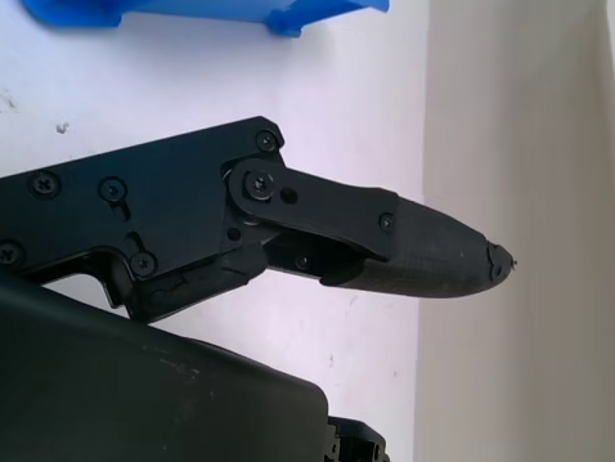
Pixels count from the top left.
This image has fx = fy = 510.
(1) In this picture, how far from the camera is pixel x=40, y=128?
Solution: 0.175 m
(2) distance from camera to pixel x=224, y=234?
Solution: 0.083 m
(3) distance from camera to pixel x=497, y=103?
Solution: 0.672 m
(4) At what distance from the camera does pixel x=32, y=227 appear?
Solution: 0.069 m
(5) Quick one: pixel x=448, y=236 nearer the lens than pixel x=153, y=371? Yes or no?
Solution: no
